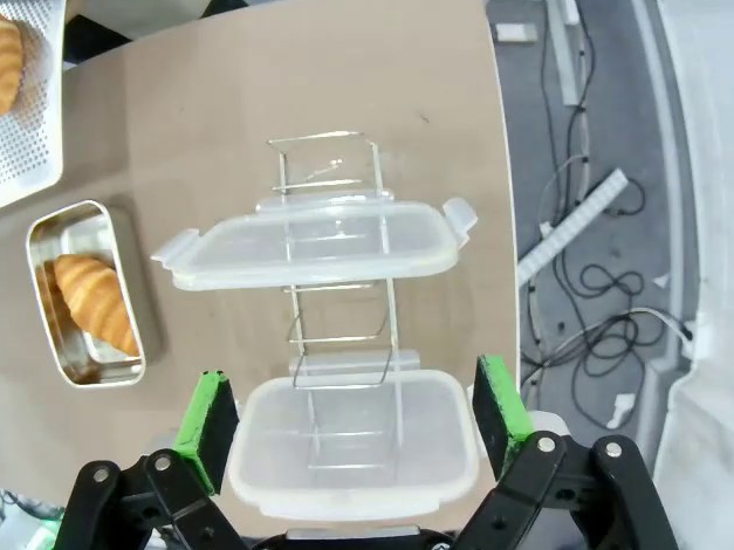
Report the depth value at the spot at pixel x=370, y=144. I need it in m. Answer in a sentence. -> The estimated depth of the spot at pixel x=370, y=144 from the camera is 0.38 m.
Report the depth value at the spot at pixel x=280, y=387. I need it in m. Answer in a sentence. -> The estimated depth of the spot at pixel x=280, y=387 from the camera is 0.38 m.
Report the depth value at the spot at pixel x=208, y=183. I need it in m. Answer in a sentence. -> The estimated depth of the spot at pixel x=208, y=183 from the camera is 0.39 m.
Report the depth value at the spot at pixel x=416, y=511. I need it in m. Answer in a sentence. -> The estimated depth of the spot at pixel x=416, y=511 from the camera is 0.26 m.
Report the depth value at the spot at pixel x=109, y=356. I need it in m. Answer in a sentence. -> The estimated depth of the spot at pixel x=109, y=356 from the camera is 0.42 m.
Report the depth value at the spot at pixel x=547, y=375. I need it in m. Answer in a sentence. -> The estimated depth of the spot at pixel x=547, y=375 from the camera is 1.35 m.
